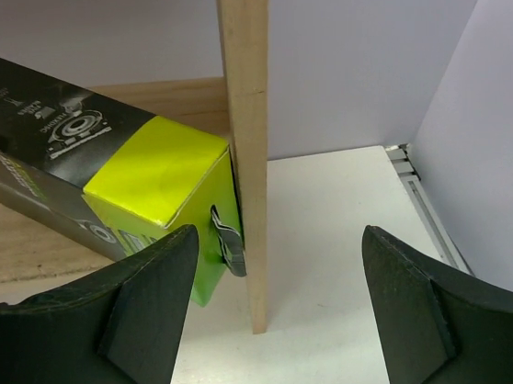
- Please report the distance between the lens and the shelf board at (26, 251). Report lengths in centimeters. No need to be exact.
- Roughly 25cm
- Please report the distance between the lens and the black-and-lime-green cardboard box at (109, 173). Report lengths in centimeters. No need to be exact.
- Roughly 16cm
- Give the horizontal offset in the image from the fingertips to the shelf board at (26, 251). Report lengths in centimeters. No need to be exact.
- Left: 17cm
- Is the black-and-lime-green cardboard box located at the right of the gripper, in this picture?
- No
